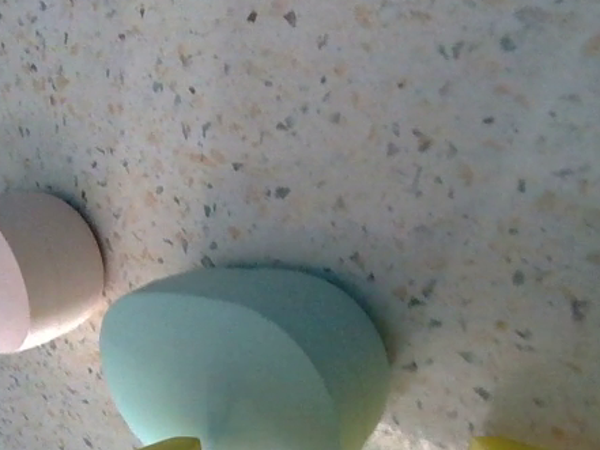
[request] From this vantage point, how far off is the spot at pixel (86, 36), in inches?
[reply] About 5 inches.
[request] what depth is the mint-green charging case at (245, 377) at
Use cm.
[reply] About 9 centimetres.
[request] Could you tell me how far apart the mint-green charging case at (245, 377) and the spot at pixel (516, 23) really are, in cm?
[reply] About 7 centimetres.
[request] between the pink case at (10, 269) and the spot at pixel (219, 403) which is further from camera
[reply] The pink case at (10, 269).
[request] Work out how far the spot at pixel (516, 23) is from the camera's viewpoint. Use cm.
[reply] About 7 centimetres.
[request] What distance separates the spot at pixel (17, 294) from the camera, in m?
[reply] About 0.13 metres.
